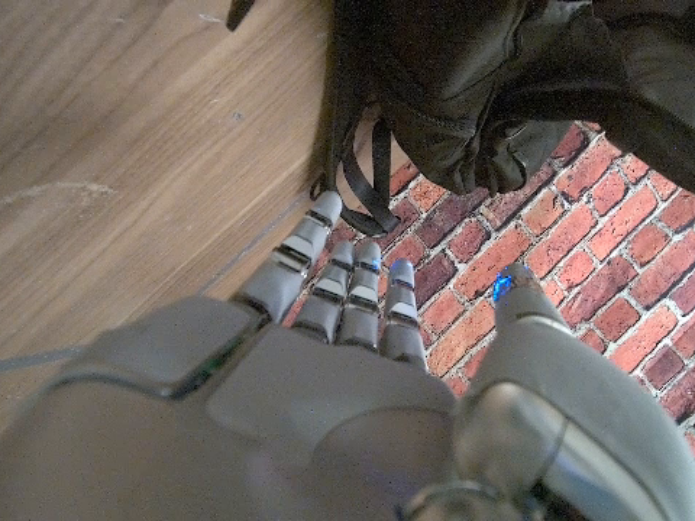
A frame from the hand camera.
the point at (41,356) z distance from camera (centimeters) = 34
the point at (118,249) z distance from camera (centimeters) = 29
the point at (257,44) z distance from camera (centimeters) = 22
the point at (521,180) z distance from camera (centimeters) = 39
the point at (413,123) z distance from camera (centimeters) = 26
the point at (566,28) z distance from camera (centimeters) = 20
